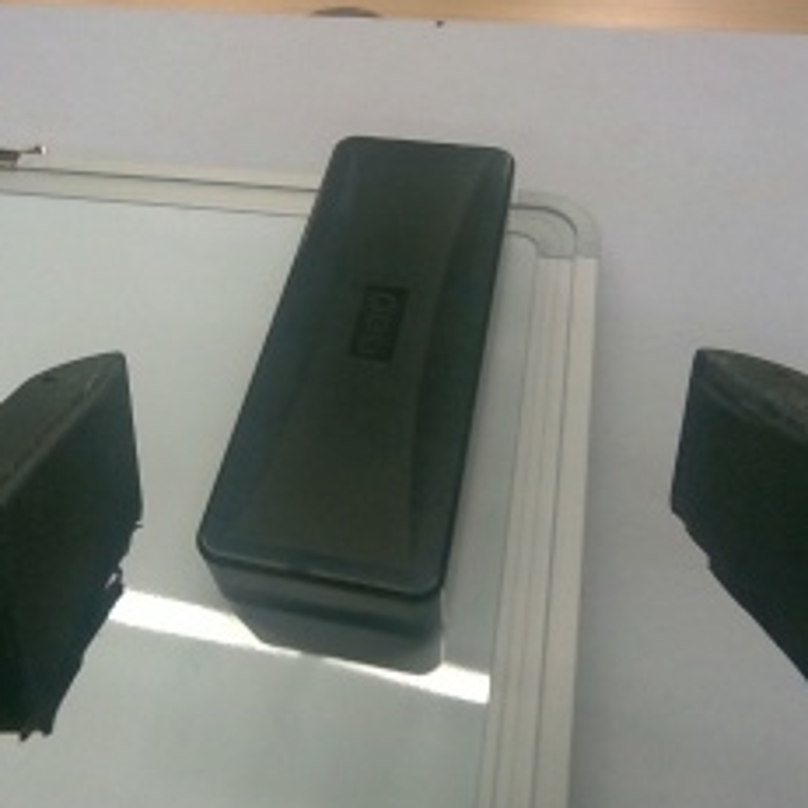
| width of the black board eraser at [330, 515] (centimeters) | 4.8 |
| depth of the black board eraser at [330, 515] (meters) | 0.151 |
